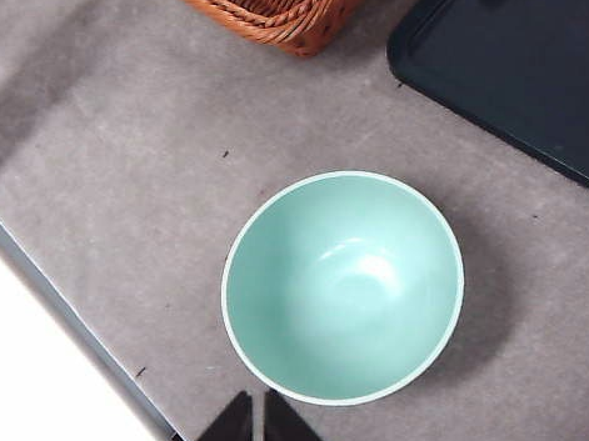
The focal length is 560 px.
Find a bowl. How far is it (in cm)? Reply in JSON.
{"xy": [343, 286], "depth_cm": 33.1}
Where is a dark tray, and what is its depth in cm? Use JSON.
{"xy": [544, 78], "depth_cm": 32.4}
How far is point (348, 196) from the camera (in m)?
0.308
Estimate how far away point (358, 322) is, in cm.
32.1
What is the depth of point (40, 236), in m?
0.427
